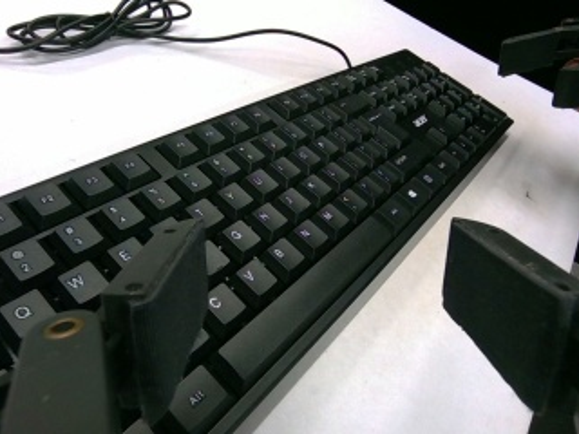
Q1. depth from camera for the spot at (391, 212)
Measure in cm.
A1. 22 centimetres

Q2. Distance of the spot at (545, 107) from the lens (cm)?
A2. 45 centimetres

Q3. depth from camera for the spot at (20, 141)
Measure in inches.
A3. 8 inches

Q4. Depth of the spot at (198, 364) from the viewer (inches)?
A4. 5 inches

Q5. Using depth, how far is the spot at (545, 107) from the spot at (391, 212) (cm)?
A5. 35 centimetres

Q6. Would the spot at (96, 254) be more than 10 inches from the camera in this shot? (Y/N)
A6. N

